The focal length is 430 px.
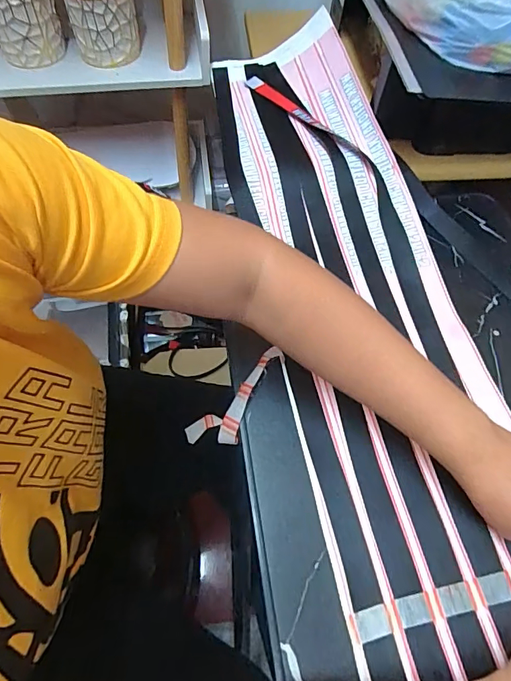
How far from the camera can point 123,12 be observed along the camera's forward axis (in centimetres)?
60.1

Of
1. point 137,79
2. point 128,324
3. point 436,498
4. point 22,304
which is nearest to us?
point 22,304

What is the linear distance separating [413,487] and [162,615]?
461 millimetres

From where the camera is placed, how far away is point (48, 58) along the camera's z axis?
2.114 feet

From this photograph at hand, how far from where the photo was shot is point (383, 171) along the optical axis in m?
0.553

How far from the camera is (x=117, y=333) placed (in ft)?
2.966

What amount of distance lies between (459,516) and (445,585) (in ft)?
0.179

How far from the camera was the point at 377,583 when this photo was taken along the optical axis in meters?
0.385

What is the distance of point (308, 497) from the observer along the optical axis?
1.354ft

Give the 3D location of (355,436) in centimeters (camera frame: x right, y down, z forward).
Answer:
(9.2, 8.4, 42.7)

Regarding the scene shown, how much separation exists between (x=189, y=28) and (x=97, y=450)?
33.34 inches

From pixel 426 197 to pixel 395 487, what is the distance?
1.235 ft

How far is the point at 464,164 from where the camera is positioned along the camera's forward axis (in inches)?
22.64

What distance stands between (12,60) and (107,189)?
2.098 feet

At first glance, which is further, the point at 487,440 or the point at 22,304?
the point at 487,440

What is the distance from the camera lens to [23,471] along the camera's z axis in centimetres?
29.4

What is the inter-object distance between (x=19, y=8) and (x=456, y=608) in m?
0.901

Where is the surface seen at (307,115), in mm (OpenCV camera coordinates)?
(75, -327, 588)

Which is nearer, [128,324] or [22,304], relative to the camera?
[22,304]

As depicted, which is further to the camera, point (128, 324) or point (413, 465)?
point (128, 324)

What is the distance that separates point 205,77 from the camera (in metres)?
0.645

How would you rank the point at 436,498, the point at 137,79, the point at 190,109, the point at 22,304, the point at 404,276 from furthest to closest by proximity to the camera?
the point at 190,109
the point at 137,79
the point at 404,276
the point at 436,498
the point at 22,304

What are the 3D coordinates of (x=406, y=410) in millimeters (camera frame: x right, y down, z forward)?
(113, 49, 347)
